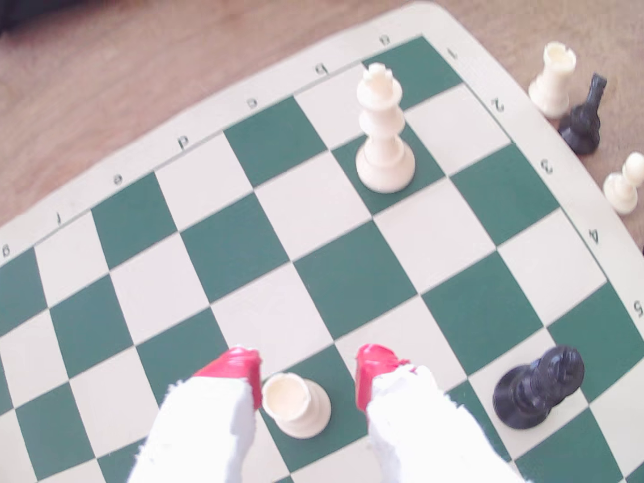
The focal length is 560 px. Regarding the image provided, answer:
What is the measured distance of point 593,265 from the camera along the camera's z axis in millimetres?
204

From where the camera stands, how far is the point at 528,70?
0.809 feet

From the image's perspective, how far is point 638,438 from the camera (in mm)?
171

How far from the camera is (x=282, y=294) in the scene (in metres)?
0.216

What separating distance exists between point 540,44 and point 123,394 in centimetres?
26.4

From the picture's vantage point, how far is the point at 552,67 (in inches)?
8.35

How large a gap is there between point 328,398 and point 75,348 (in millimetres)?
114

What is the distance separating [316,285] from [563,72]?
0.470ft

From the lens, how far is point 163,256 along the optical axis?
0.230 m

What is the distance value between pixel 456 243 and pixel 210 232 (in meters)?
0.102

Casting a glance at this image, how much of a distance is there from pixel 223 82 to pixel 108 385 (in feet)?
0.515

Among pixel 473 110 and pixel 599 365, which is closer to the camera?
pixel 599 365

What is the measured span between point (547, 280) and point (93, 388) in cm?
19.3

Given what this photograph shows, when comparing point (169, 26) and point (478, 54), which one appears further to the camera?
point (169, 26)

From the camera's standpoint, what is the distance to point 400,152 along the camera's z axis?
218 millimetres

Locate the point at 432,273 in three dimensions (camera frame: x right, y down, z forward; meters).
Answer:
(0.043, 0.013, 0.212)

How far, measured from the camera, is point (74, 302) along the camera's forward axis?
0.227 meters

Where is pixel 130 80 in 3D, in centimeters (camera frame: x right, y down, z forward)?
(-10.5, -9.0, 27.7)

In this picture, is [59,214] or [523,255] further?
[59,214]

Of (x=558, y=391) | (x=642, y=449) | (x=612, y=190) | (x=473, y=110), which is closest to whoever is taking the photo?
(x=558, y=391)

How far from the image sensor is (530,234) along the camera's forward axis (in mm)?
214

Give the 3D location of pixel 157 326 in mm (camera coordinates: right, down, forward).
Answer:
(-68, 35, 218)

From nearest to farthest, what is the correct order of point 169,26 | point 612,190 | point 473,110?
point 612,190
point 473,110
point 169,26
